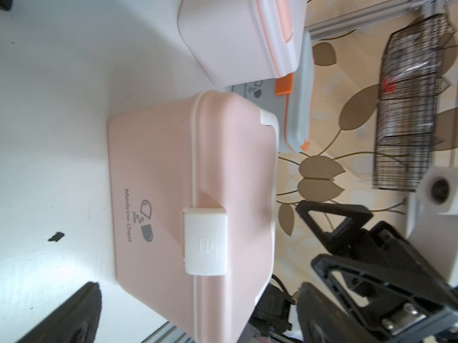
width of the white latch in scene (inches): 1.2
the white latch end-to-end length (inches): 1.8
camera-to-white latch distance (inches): 5.6
